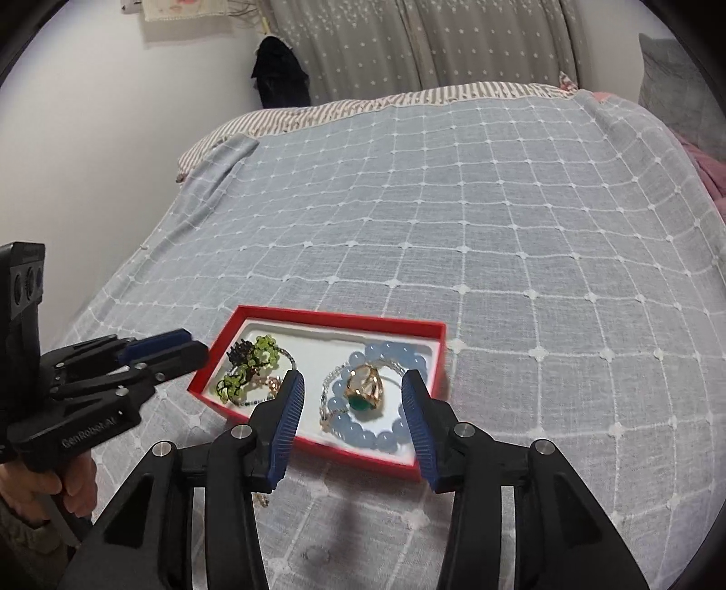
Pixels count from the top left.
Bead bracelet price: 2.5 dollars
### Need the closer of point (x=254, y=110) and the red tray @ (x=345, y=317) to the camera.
It's the red tray @ (x=345, y=317).

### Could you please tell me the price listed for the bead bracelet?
2.5 dollars

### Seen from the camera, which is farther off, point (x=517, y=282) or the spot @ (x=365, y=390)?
Point (x=517, y=282), I'd say.

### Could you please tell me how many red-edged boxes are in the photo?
One box

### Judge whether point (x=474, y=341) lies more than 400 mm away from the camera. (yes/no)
No.

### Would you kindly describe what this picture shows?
A gripper is held over a bed with a grey checked cover, where a red-rimmed box holds bracelets and other jewellery, while a hand holds another gripper at the left.

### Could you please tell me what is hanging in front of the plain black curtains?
The curtains are actually greyish-beige with small white spots, rather than plain black.

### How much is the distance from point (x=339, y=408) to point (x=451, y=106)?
It comes to 731 mm.

